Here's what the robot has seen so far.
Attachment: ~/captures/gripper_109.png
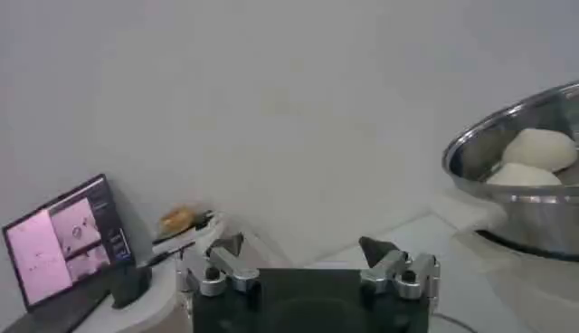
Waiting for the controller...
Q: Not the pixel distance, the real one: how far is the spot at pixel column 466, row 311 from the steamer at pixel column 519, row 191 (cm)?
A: ~26.1 centimetres
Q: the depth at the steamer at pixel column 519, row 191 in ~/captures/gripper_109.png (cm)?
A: ~25.9 centimetres
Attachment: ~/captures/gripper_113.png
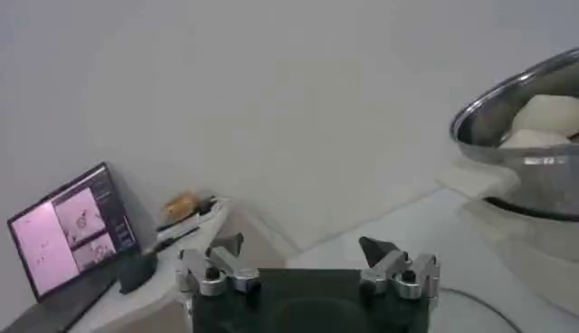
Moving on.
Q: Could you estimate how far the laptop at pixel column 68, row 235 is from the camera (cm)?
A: ~77.1 centimetres
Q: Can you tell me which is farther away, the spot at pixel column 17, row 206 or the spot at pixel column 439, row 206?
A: The spot at pixel column 17, row 206
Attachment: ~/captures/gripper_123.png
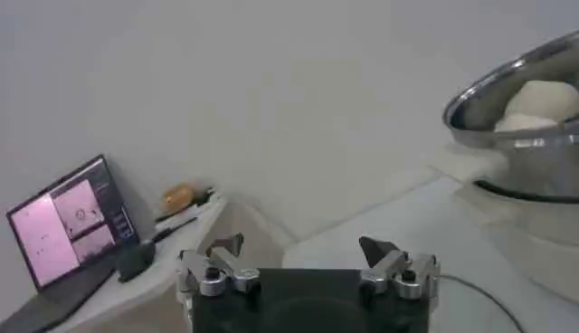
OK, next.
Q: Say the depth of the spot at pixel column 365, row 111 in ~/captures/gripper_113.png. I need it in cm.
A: ~66.0 centimetres
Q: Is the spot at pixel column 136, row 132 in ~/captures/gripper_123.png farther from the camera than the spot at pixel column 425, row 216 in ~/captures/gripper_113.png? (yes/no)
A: Yes
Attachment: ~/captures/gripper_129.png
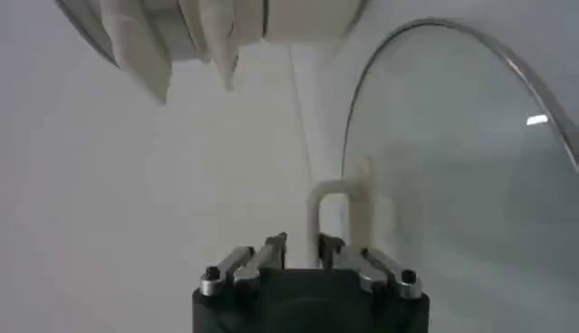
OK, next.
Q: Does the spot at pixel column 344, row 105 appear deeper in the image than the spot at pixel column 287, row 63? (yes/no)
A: No
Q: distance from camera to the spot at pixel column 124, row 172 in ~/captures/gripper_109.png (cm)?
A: ~75.8 centimetres
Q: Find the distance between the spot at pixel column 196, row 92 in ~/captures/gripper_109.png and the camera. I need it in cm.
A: ~68.8 centimetres
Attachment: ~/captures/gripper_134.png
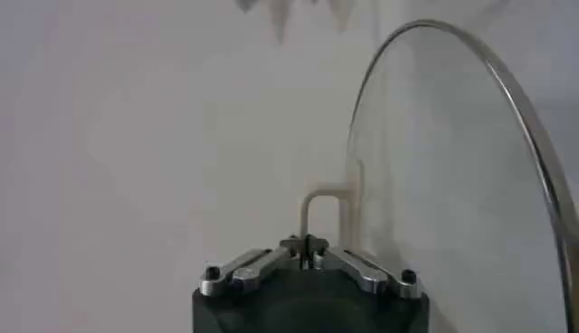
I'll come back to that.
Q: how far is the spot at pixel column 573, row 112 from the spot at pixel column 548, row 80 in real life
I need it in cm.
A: ~3.2 centimetres
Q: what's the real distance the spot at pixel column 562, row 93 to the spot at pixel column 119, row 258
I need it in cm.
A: ~64.5 centimetres
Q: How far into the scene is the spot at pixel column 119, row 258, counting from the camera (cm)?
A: ~54.5 centimetres
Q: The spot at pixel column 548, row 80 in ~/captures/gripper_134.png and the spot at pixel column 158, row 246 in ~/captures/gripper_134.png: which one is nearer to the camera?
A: The spot at pixel column 548, row 80 in ~/captures/gripper_134.png
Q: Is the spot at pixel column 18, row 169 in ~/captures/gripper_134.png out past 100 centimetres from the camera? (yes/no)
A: No
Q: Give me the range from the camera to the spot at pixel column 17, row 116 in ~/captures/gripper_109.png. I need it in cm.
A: ~75.0 centimetres
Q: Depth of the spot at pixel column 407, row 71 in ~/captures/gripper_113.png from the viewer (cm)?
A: ~62.5 centimetres
